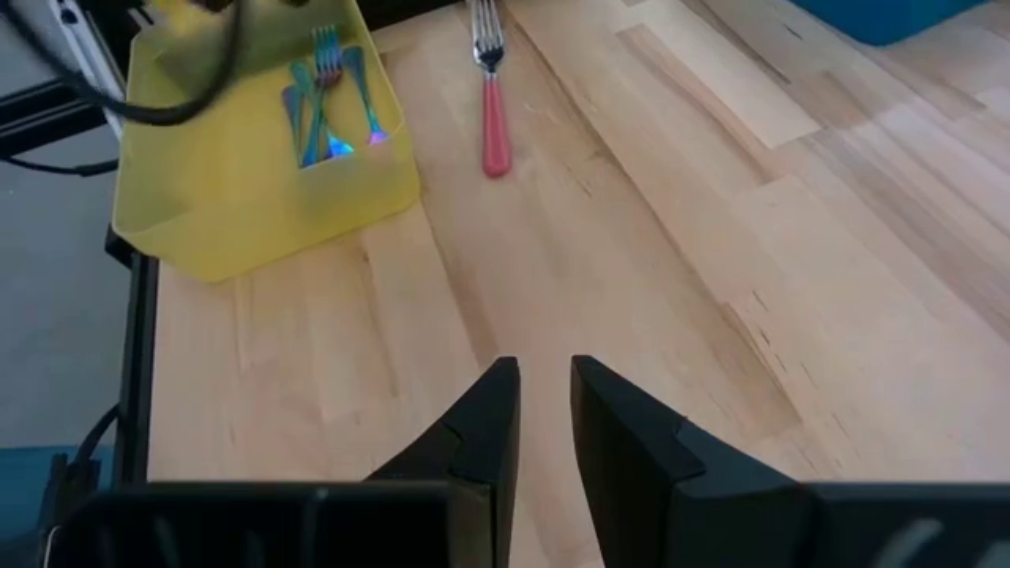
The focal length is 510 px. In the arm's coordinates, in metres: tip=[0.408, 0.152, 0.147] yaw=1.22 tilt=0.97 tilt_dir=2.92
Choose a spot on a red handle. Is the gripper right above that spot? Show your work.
Red handle: pixel (496, 131)
Spot straight below the gripper: (584, 515)
Error right in the picture: about -0.042 m
Error up in the picture: about 0.265 m
Picture right, in the arm's axes = (cos(yaw), sin(yaw)) = (cos(1.22), sin(1.22)) = (0.344, 0.939)
Picture up, in the arm's axes = (-sin(yaw), cos(yaw)) = (-0.939, 0.344)
Move = error right * picture right + error up * picture up = -0.042 * (0.344, 0.939) + 0.265 * (-0.939, 0.344) = (-0.263, 0.052) m
Target = tip + move = (0.408, 0.152) + (-0.263, 0.052) = (0.145, 0.204) m
Length of the move = sqrt((-0.263)^2 + 0.052^2) = 0.268 m
Lined up (within 0.02 m)? 0.268 >= 0.02, so no
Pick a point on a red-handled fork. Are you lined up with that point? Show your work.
Red-handled fork: pixel (490, 40)
Spot straight below the gripper: (584, 515)
Error right in the picture: about -0.049 m
Error up in the picture: about 0.391 m
Picture right, in the arm's axes = (cos(yaw), sin(yaw)) = (cos(1.22), sin(1.22)) = (0.344, 0.939)
Picture up, in the arm's axes = (-sin(yaw), cos(yaw)) = (-0.939, 0.344)
Move = error right * picture right + error up * picture up = -0.049 * (0.344, 0.939) + 0.391 * (-0.939, 0.344) = (-0.384, 0.088) m
Target = tip + move = (0.408, 0.152) + (-0.384, 0.088) = (0.024, 0.240) m
Length of the move = sqrt((-0.384)^2 + 0.088^2) = 0.394 m
Lined up (within 0.02 m)? 0.394 >= 0.02, so no
